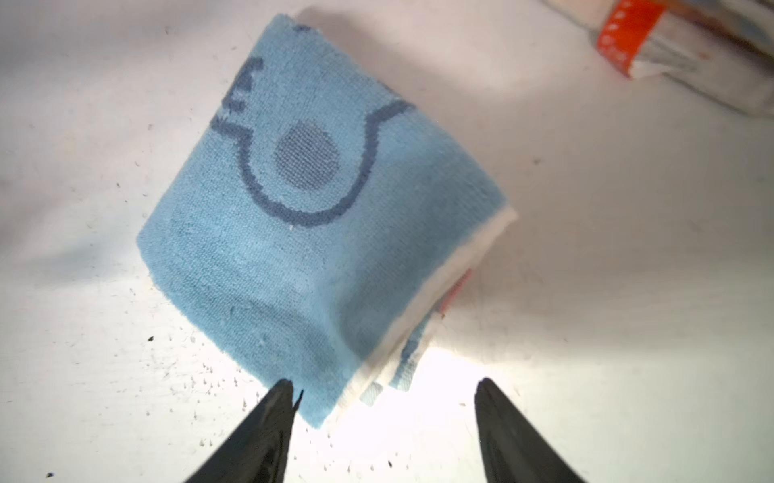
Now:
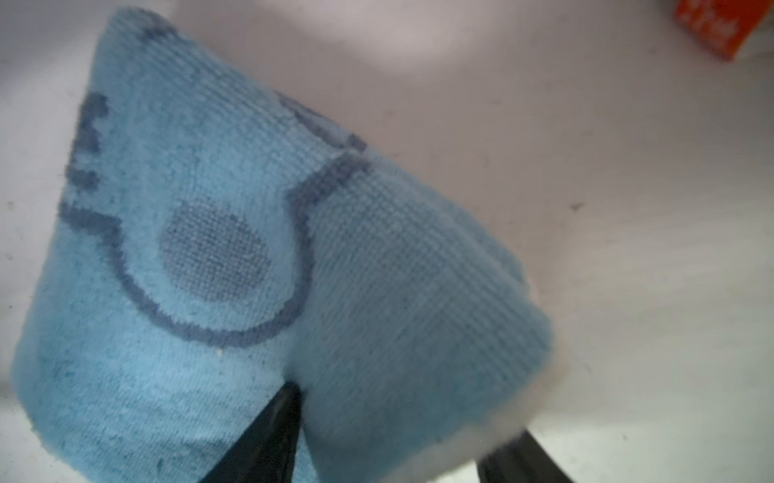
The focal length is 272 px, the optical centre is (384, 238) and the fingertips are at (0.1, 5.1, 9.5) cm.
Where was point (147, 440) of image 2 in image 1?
[226, 291]
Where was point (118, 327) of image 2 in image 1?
[228, 201]
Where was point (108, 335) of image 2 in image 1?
[220, 206]
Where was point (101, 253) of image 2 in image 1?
[234, 150]
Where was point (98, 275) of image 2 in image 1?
[228, 164]
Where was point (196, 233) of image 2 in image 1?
[301, 141]
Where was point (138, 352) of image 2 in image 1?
[235, 222]
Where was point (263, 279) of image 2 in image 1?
[332, 178]
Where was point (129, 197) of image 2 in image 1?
[262, 117]
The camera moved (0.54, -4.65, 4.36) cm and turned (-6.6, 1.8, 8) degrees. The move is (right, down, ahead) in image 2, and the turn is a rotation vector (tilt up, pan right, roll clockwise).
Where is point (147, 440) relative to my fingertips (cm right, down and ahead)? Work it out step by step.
In image 1: (226, 291)
Lens distortion: small
Without the rotation = (226, 291) rotated by (6.6, -1.8, -8) degrees = (225, 282)
Shift in y = 282 − 440 = -158 px
Pixels from centre = 282 − 238 = 44 px
Depth = (focal length × move down − pixels from centre × move ahead) / shift = (272 × (-4.65) − 44 × 4.36) / (-158) = (-1264.8 − 191.84) / (-158) = -1456.64 / (-158) = 9.2 cm
Right of the camera ≈ -8.0 cm
Down from the camera ≈ 6.4 cm
Offset = (right, down, depth) − fingertips = (-8.0, 6.4, 9.2) − (0.1, 5.1, 9.5) = (-8.1, 1.3, -0.3) cm
Would the fingertips close on that exact spot? no
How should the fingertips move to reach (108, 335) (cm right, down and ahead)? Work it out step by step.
In image 1: (220, 206)
Lens distortion: small
Without the rotation = (220, 206) rotated by (6.6, -1.8, -8) degrees = (200, 198)
Shift in y = 198 − 335 = -137 px
Pixels from centre = 198 − 238 = -40 px
Depth = (focal length × move down − pixels from centre × move ahead) / shift = (272 × (-4.65) − (-40) × 4.36) / (-137) = (-1264.8 − (-174.4)) / (-137) = -1090.4 / (-137) = 8.0 cm
Right of the camera = (x − centre x) × depth / focal length = (108 − 384) × 8.0 / 272 = -8.1 cm
Down from the camera = (y − centre y) × depth / focal length = (335 − 238) × 8.0 / 272 = 2.9 cm
Offset = (right, down, depth) − fingertips = (-8.1, 2.9, 8.0) − (0.1, 5.1, 9.5) = (-8.2, -2.2, -1.5) cm
Would the fingertips close on that exact spot? no
